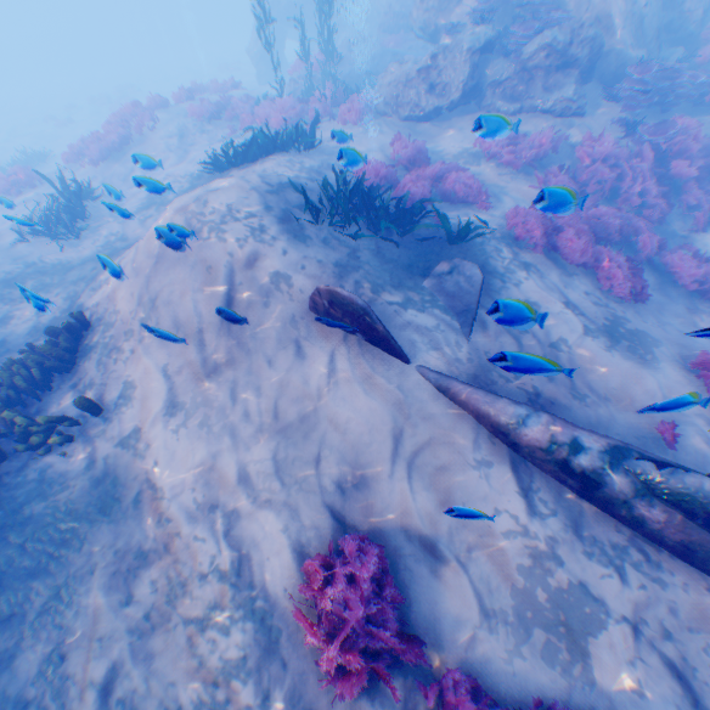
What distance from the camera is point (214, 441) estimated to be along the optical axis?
5854 millimetres

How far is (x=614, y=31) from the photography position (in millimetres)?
12914

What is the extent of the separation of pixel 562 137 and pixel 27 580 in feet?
49.8

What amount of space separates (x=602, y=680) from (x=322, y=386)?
15.7ft

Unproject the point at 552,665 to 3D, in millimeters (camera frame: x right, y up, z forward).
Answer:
(2199, -3473, 4275)

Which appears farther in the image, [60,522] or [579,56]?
[579,56]

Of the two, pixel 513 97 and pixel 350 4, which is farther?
pixel 350 4

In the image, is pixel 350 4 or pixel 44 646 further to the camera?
pixel 350 4

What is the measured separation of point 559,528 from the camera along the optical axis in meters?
5.16

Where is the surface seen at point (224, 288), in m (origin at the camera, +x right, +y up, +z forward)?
(-2.33, 1.16, 6.89)

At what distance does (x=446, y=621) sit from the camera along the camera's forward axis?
449 cm

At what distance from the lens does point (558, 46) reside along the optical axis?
38.8 ft

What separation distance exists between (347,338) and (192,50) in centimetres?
8230

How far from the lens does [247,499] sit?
208 inches

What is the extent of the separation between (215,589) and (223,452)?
1.79 metres

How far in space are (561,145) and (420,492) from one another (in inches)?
464

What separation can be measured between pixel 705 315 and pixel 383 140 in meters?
10.5

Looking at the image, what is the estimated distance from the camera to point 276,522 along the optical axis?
16.6 ft

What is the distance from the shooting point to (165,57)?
209ft

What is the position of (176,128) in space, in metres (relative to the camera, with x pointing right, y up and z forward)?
(-8.40, 10.62, 18.48)

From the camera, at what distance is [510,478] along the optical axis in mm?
5522

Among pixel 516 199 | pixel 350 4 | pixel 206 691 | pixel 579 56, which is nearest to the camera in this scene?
pixel 206 691

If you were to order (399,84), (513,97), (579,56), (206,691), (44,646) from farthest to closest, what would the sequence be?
1. (399,84)
2. (513,97)
3. (579,56)
4. (44,646)
5. (206,691)
